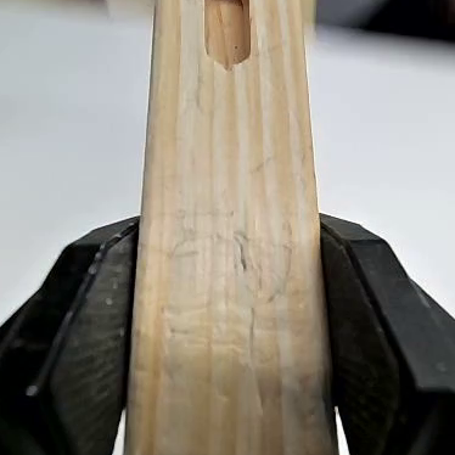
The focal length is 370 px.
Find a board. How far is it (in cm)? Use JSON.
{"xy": [231, 410], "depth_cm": 6.9}
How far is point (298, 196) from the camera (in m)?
0.09
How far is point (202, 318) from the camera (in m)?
0.07
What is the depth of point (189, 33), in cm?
10.1
